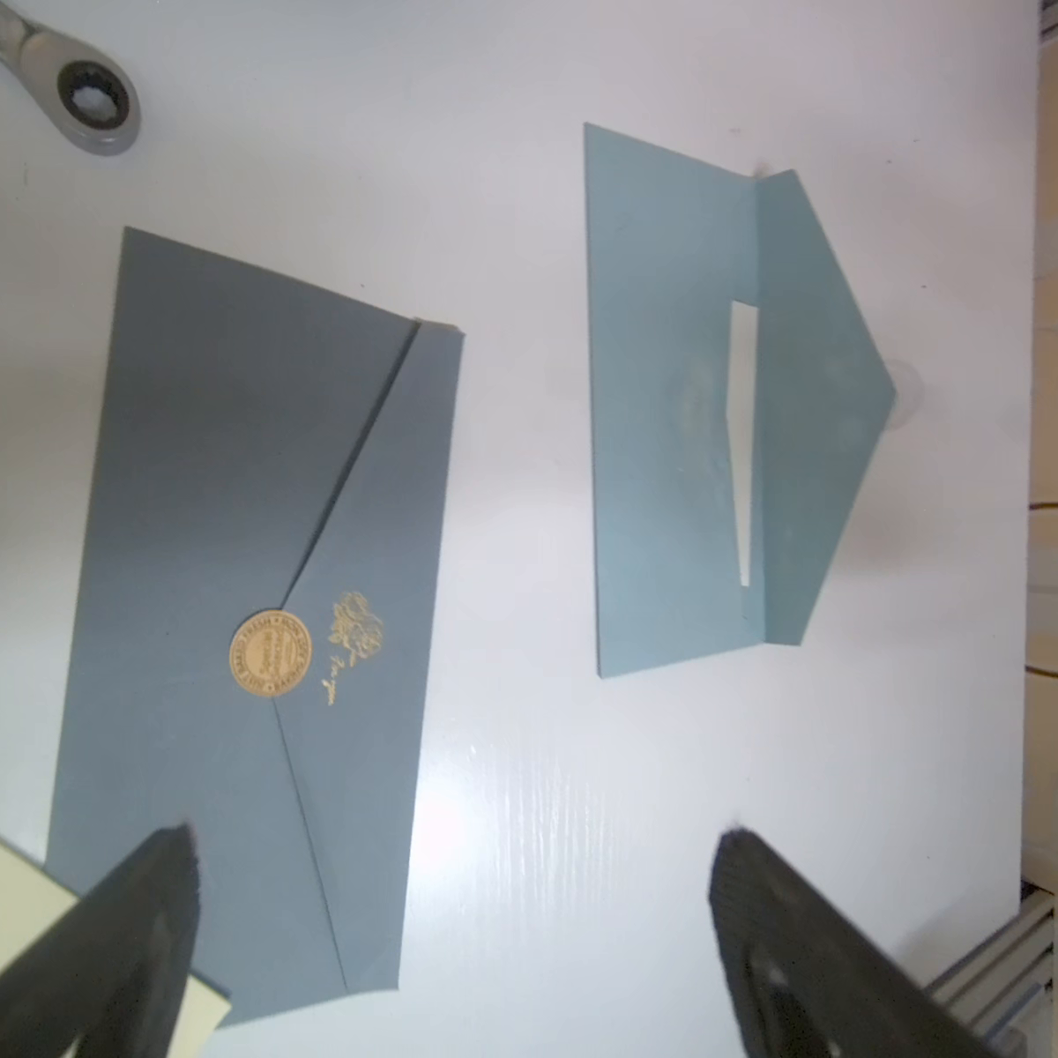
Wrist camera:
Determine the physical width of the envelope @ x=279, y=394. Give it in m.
0.109 meters
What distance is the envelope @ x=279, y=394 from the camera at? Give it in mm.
187 millimeters
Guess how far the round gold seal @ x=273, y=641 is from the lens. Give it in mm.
188 millimeters
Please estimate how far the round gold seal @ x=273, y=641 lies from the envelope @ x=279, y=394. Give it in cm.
7.3 centimeters
